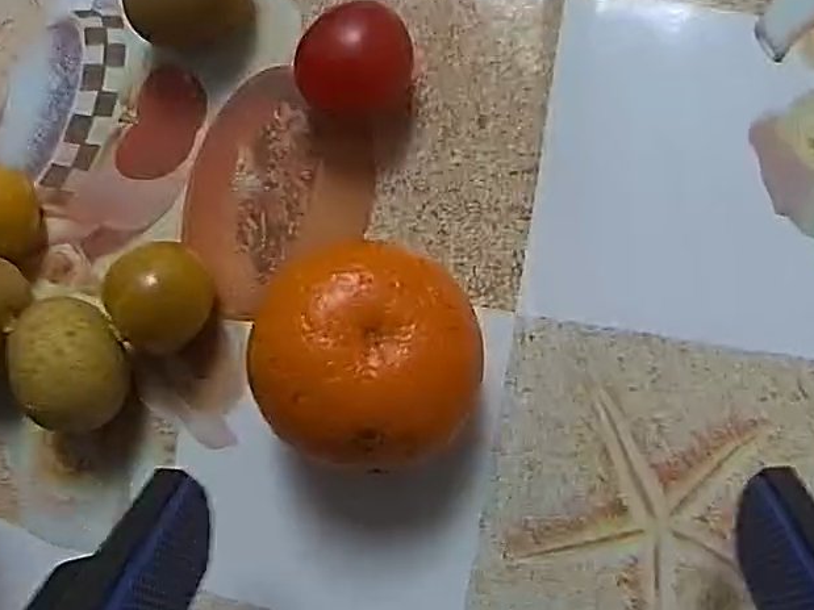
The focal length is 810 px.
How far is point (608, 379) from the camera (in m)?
0.145
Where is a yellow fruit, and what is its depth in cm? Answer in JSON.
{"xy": [158, 288], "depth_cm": 14.3}
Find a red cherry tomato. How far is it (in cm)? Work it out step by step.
Location: (355, 57)
Endpoints: (295, 58), (413, 58)
Size in pixels = 413 - 295 = 118 px
Real size ≈ 2.2 cm
Depth = focal length × real size / size in pixels = 810 × 2.2 / 118 = 15.1 cm
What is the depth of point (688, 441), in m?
0.141
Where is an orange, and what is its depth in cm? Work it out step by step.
Location: (362, 335)
Endpoints: (247, 352), (481, 352)
Size in pixels = 481 - 247 = 234 px
Real size ≈ 3.7 cm
Depth = focal length × real size / size in pixels = 810 × 3.7 / 234 = 12.8 cm
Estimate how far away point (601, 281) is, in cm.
14.8
